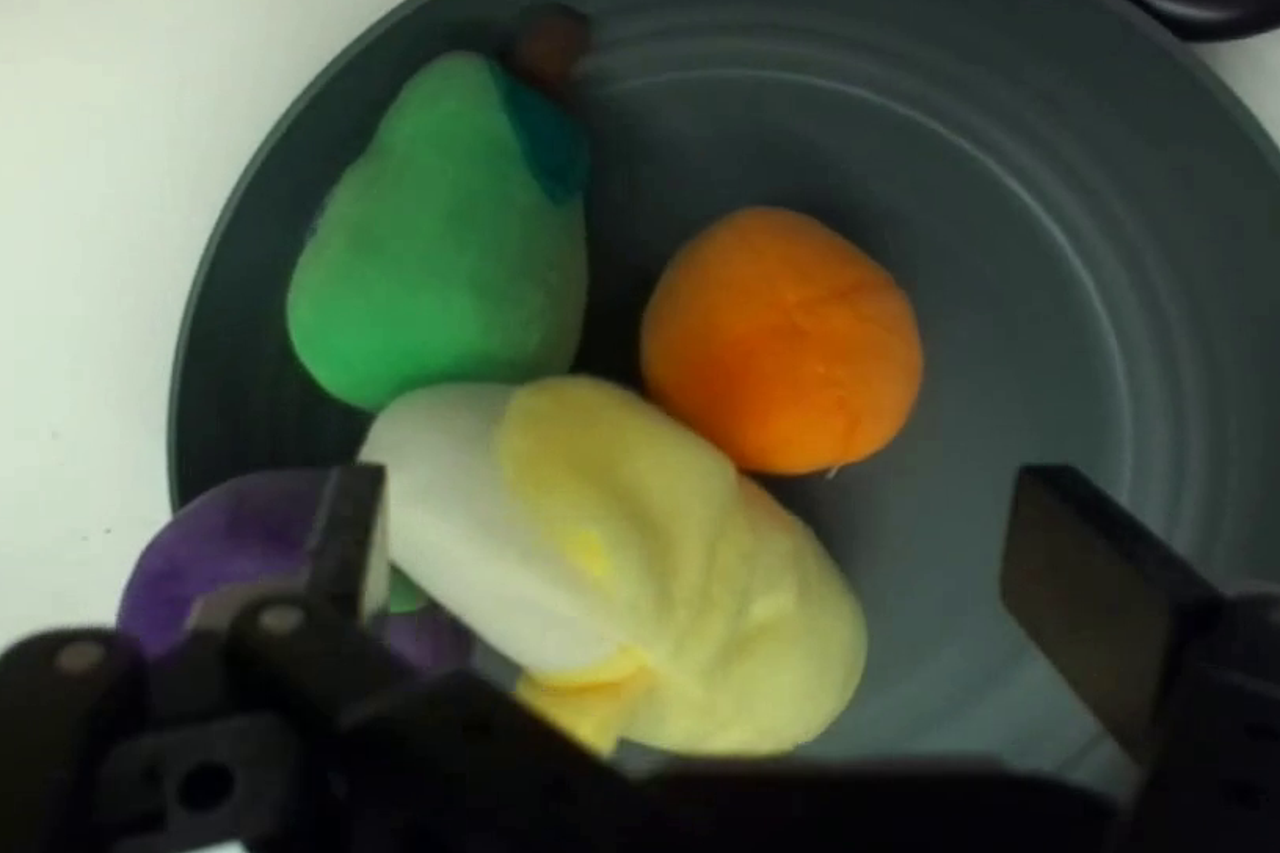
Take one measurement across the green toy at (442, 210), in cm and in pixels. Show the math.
Physical span ≈ 5.1 cm
Edges: (323, 210), (582, 210)
Span in pixels = 582 - 323 = 259 px
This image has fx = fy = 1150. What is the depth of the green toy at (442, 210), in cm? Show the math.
Distance from the camera = focal length × physical span / span in pixels = 1150 × 5.1 / 259 = 22.6 cm
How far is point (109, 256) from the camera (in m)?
0.29
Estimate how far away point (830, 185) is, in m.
0.25
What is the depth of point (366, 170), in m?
0.23
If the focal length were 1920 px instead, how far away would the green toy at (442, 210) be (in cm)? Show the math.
Distance from the camera = focal length × physical span / span in pixels = 1920 × 5.1 / 259 = 37.8 cm
